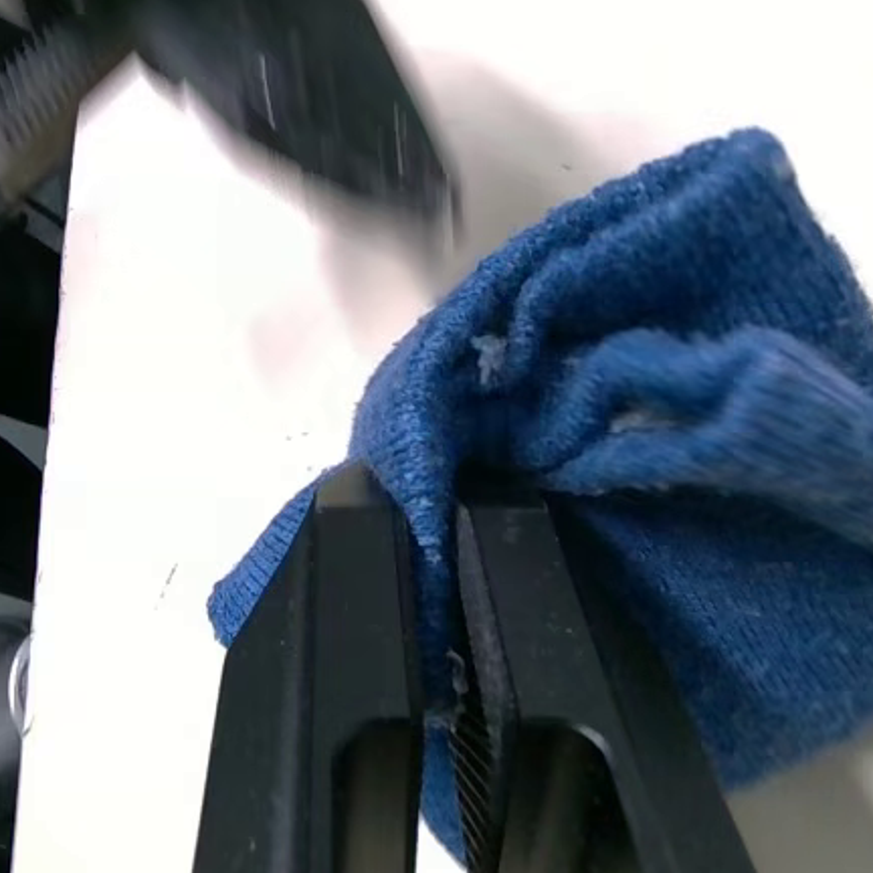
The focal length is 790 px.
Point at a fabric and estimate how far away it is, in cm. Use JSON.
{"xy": [671, 354], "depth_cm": 7.3}
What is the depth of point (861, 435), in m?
0.06
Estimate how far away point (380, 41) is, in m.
0.11
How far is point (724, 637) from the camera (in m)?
0.08
